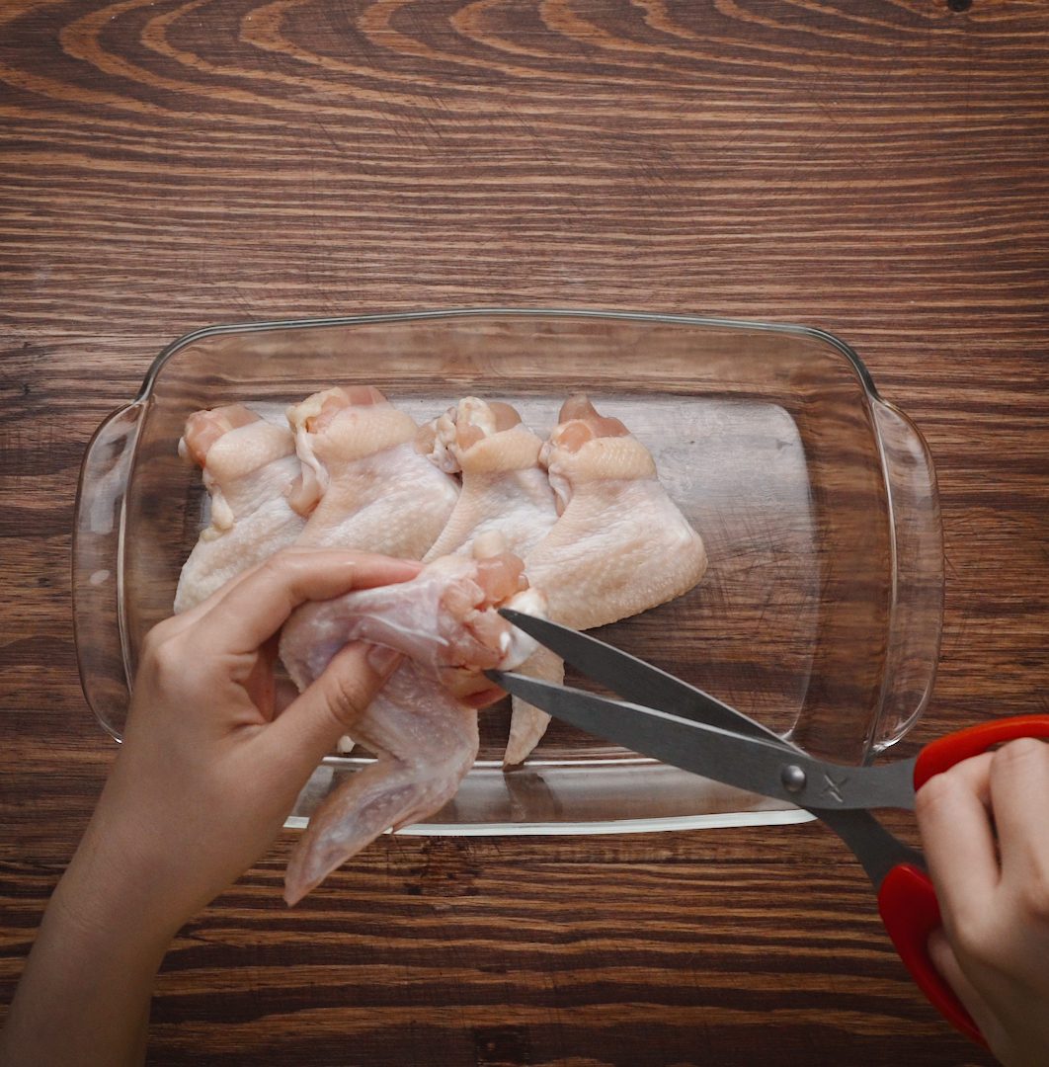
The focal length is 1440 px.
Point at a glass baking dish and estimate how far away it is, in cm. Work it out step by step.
Position in the image: (719, 455)
Edge pixels: (85, 462), (937, 577)
Apparent size = √((937 − 85)² + (577 − 462)²) = 860 px
Actual size ≈ 39.8 cm
Distance from the camera = focal length × actual size / apparent size = 1440 × 39.8 / 860 = 66.6 cm
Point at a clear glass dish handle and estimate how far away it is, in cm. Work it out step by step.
Position in the image: (910, 576)
Edge pixels: (893, 743), (910, 419)
Apparent size = √((910 − 893)² + (743 − 419)²) = 324 px
Actual size ≈ 14.3 cm
Distance from the camera = focal length × actual size / apparent size = 1440 × 14.3 / 324 = 63.6 cm
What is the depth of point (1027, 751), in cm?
49.8
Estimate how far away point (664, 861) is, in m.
0.67
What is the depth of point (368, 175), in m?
0.70
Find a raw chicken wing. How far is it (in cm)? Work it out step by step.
Position in the image: (602, 542)
Edge pixels: (519, 760), (627, 430)
Apparent size = √((627 − 519)² + (760 − 430)²) = 347 px
Actual size ≈ 15.4 cm
Distance from the camera = focal length × actual size / apparent size = 1440 × 15.4 / 347 = 63.9 cm
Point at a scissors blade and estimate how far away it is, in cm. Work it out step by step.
Position in the image: (716, 750)
Edge pixels: (486, 674), (912, 804)
Apparent size = √((912 − 486)² + (804 − 674)²) = 445 px
Actual size ≈ 17.0 cm
Distance from the camera = focal length × actual size / apparent size = 1440 × 17.0 / 445 = 55.0 cm
